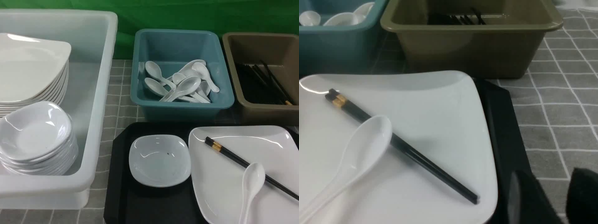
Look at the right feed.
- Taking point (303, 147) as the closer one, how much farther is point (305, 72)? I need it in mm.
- 103 mm
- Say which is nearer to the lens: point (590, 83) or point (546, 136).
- point (546, 136)
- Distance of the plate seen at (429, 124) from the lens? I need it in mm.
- 335 mm
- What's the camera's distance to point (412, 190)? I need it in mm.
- 265 mm
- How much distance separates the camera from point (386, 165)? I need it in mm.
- 289 mm
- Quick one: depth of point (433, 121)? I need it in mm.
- 339 mm
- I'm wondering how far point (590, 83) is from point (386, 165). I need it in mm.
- 299 mm
